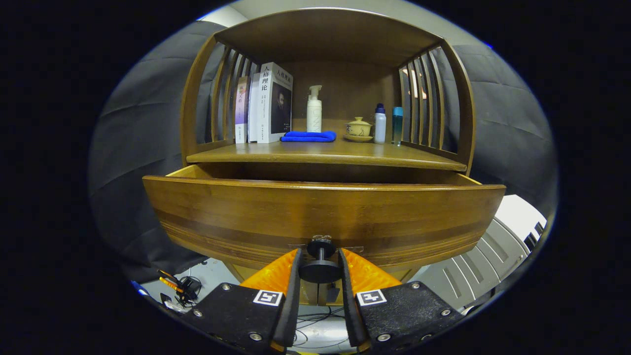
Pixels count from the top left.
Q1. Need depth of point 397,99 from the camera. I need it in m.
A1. 0.481m.

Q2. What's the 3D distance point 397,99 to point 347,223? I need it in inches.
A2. 23.4in.

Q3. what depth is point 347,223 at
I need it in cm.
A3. 13.3cm.

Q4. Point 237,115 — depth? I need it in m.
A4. 0.373m.

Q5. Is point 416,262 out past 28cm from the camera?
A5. No.

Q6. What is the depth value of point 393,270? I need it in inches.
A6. 6.0in.

